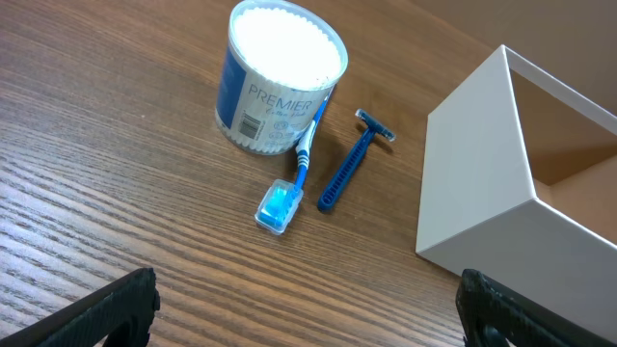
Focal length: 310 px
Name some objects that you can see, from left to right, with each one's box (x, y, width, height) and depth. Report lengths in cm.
cotton swab container: [215, 0, 133, 154]; 19.1 cm
blue toothbrush: [255, 87, 80, 148]; 21.4 cm
blue razor: [317, 109, 78, 103]; 24.2 cm
white box: [416, 46, 201, 296]; 18.8 cm

